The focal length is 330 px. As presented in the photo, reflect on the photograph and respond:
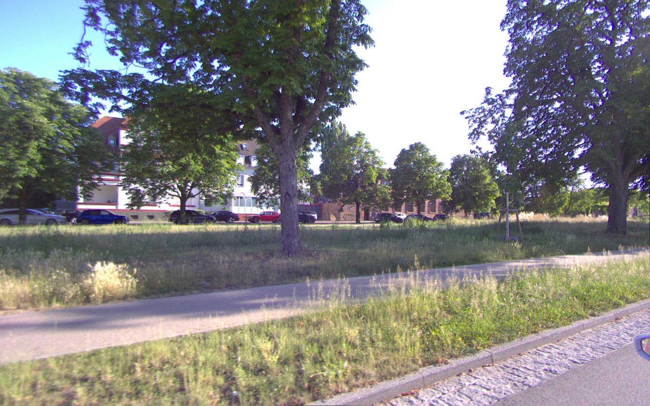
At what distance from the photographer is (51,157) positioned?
78.5 feet

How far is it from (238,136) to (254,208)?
115 ft

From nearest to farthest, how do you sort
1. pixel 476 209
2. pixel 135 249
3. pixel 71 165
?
pixel 135 249 < pixel 71 165 < pixel 476 209

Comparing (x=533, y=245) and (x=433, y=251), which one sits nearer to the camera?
(x=433, y=251)

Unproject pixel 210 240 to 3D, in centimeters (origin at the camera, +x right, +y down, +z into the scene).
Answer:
(-378, 108, 1078)

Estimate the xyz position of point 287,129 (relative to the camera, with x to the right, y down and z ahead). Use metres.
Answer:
(-1.04, -1.88, 8.56)

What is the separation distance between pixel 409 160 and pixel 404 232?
35.0m

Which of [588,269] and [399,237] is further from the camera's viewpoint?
[399,237]

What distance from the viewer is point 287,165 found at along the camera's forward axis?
863cm

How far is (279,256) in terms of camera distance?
7.76 m

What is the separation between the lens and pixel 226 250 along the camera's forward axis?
7928mm

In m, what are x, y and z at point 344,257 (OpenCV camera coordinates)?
(0.41, 1.22, 8.09)

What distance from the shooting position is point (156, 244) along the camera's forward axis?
901 cm

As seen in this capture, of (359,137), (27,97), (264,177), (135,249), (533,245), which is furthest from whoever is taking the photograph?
(359,137)

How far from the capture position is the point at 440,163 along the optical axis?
45.0 metres

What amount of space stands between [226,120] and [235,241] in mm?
3966

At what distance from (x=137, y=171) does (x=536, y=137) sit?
98.9 ft

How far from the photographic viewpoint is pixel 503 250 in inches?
411

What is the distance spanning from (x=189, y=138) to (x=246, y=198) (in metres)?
38.4

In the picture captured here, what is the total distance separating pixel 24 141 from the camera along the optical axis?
2610 centimetres

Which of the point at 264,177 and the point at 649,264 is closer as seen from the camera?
the point at 649,264

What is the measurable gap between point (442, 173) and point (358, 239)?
3487cm

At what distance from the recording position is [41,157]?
80.7 ft
